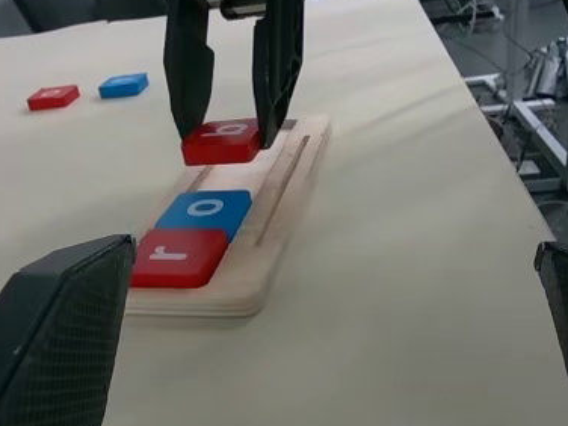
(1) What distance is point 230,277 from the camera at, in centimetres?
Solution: 19.1 centimetres.
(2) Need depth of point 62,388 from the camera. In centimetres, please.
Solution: 7.0 centimetres.
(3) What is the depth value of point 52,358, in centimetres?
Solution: 6.7 centimetres.
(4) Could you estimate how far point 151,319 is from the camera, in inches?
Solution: 7.5 inches.
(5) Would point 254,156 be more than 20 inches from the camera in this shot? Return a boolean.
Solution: False
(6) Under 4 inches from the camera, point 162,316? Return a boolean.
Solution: False
